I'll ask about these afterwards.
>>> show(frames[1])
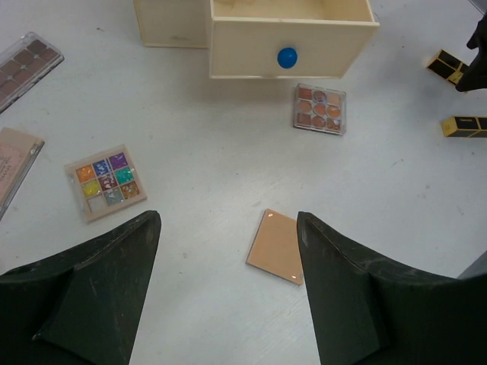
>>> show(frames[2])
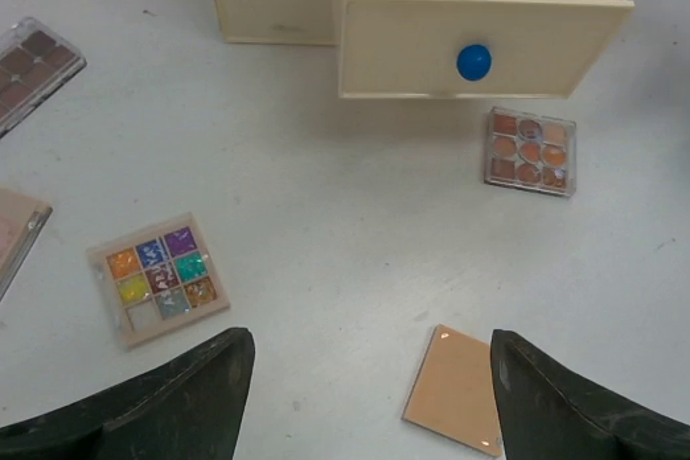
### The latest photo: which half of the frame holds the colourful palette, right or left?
left

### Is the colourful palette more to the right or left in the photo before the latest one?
left

